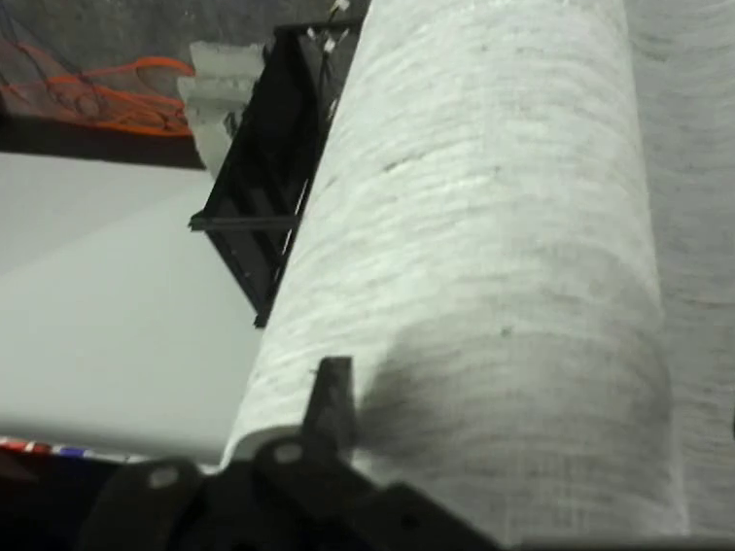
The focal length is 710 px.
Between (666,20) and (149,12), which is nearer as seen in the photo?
(666,20)

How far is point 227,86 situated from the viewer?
181.2 centimetres

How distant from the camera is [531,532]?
0.431 ft

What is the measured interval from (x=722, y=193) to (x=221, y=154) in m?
1.617

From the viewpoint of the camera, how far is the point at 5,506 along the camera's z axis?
1.440 m

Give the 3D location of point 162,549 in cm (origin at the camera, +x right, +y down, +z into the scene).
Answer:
(-2.7, 3.6, 9.4)

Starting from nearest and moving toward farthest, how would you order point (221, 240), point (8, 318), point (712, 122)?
point (712, 122), point (221, 240), point (8, 318)

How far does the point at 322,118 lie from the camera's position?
5.802 feet

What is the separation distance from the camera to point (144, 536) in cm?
9.6

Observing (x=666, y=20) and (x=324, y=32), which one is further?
(x=324, y=32)

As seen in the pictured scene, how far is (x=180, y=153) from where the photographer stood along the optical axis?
204.2 cm

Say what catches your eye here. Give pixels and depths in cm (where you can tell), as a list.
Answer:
- white panel (82, 297): 177.5 cm
- curtains (501, 189)

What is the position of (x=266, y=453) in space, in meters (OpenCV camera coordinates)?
(-0.016, 0.029, 0.115)

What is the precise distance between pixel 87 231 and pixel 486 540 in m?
1.967

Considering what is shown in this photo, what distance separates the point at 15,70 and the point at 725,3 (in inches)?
82.96

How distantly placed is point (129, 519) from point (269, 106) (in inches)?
63.20

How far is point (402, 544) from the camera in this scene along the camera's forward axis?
3.40 inches

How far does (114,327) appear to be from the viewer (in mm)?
1715
